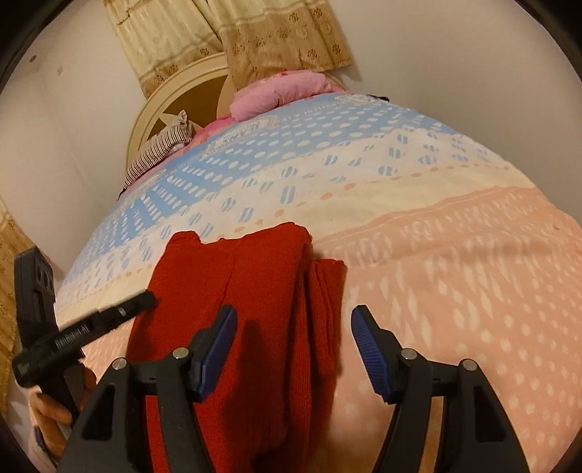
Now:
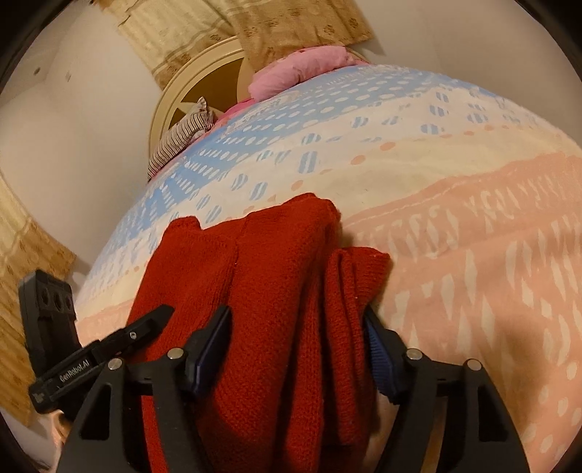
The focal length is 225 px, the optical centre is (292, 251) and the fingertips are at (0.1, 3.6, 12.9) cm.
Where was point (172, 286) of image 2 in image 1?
[176, 290]
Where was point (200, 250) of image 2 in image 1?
[202, 262]
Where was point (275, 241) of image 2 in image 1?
[267, 258]
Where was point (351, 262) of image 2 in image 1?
[320, 268]
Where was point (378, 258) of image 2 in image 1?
[337, 265]
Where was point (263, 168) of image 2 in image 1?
[249, 195]
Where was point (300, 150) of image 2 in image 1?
[281, 183]
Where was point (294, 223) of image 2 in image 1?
[284, 243]
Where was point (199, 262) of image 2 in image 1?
[201, 272]
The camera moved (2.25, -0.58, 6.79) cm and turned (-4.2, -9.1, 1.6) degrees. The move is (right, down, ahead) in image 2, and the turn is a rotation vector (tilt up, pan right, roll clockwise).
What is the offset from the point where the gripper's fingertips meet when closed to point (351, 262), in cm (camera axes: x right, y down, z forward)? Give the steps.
In image 1: (320, 268)
Lens distortion: too large to triangulate
Depth: about 11.4 cm
Right of the camera = (x - centre x) * depth / focal length = (351 - 292) * 11.4 / 225 = 3.0 cm
Down from the camera = (y - centre y) * depth / focal length = (262 - 251) * 11.4 / 225 = 0.6 cm
From the fingertips = (right, down, depth) - fingertips = (3.0, 0.6, 11.4) - (0.1, 3.6, 12.9) = (2.9, -3.0, -1.5) cm
If I closed now, would that point be between the fingertips? no
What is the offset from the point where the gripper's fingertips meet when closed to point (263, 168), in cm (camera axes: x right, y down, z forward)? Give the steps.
In image 1: (249, 195)
Lens distortion: small
Without the rotation = (249, 195) rotated by (4.2, 9.1, -1.6) degrees = (283, 179)
Disparity in x = 283 - 263 = 20 px
Pixels from centre = 283 - 292 = -9 px
Depth = (focal length * move right - pixels from centre * move ahead) / disparity = (225 * 2.25 - (-9) * 6.79) / 20 = (506.25 - (-61.11)) / 20 = 567.36 / 20 = 28.4 cm
Right of the camera: about -3.9 cm
Down from the camera: about -11.0 cm
From the fingertips = (right, down, depth) - fingertips = (-3.9, -11.0, 28.4) - (0.1, 3.6, 12.9) = (-4.0, -14.6, 15.5) cm
If I closed now, would that point be between the fingertips? no
